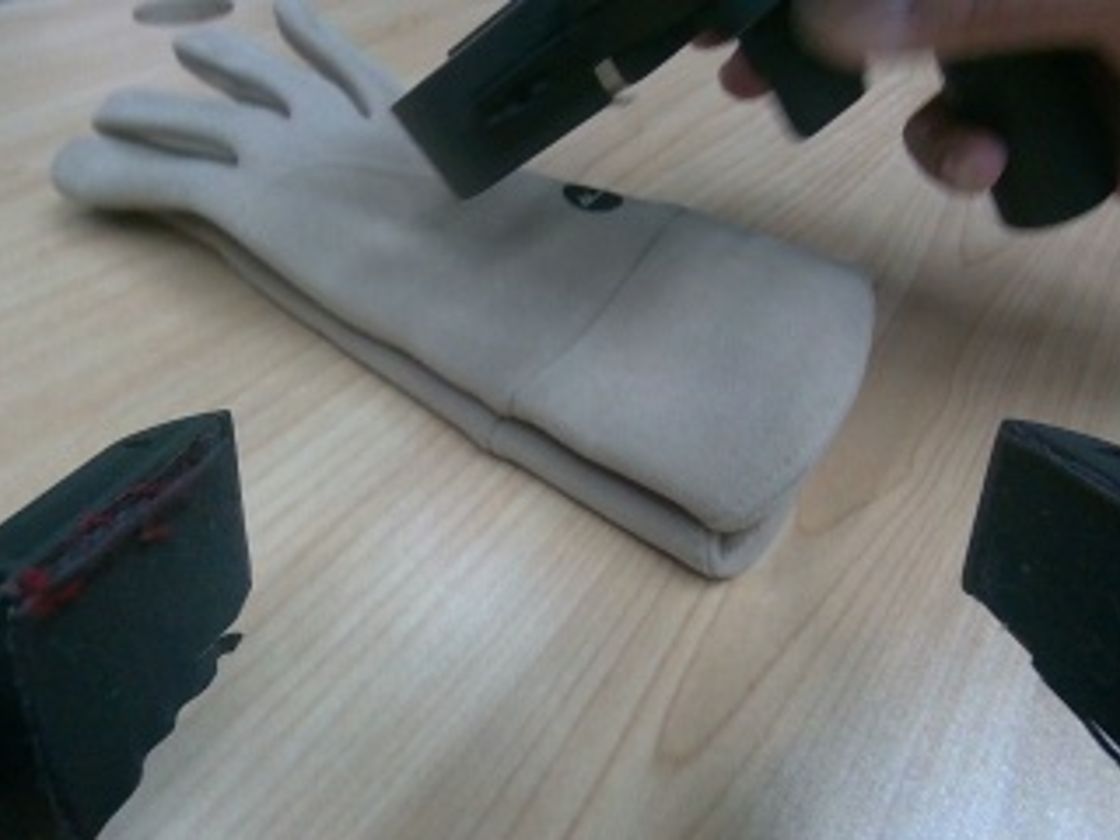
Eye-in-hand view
Any idea how wide the cuff near column 705, row 369 is in inches? Round it. Format: JSON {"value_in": 2}
